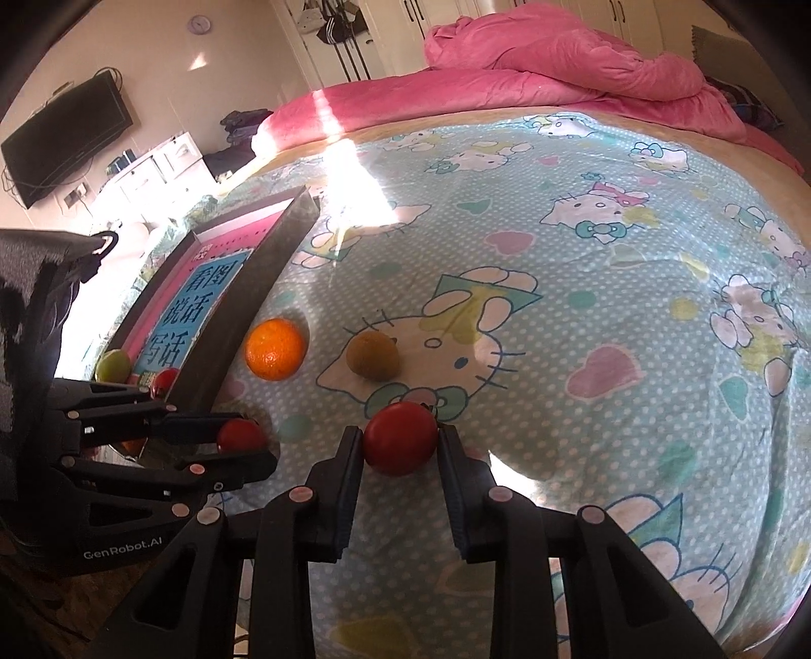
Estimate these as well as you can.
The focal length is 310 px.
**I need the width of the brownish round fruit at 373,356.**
roughly 3.1cm

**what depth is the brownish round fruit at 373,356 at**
Estimated at 15.9cm.

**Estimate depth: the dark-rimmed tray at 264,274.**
I'd estimate 24.1cm.

